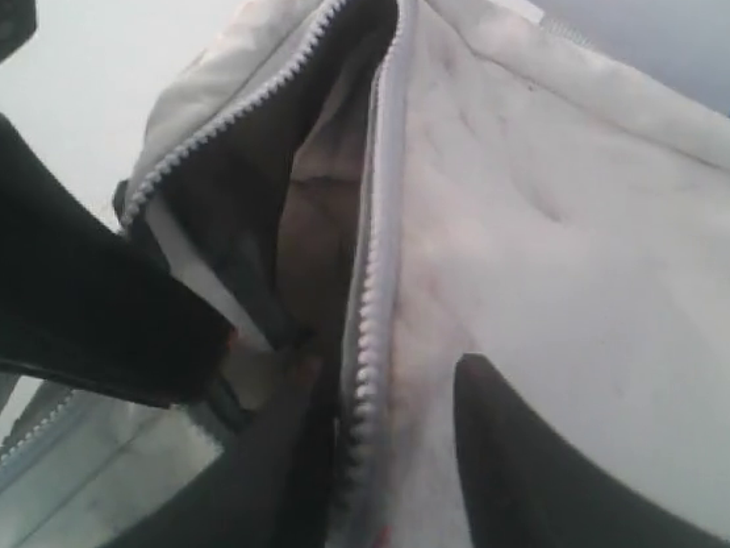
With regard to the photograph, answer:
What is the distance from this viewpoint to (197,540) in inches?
2.67

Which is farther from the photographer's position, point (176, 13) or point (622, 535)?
point (176, 13)

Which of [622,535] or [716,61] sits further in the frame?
[716,61]

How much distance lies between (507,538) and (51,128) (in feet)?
1.222

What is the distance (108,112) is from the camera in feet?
1.254

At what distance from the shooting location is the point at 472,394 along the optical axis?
101mm

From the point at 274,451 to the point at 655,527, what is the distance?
0.151 ft

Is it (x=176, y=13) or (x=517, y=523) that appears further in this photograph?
(x=176, y=13)

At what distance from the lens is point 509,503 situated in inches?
3.10

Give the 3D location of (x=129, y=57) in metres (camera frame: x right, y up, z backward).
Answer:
(-0.145, 0.133, -0.400)

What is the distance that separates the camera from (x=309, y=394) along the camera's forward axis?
0.102 meters

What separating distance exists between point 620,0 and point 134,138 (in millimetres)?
341

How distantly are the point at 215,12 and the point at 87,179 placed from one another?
0.143m

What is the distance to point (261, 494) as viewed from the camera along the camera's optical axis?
0.252 feet

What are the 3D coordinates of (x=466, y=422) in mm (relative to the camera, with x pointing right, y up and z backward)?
(16, -24, -105)

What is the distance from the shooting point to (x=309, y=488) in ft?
0.309

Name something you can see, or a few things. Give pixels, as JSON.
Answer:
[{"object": "grey zipper", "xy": [368, 224]}]

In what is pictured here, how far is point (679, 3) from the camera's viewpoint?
0.427 metres
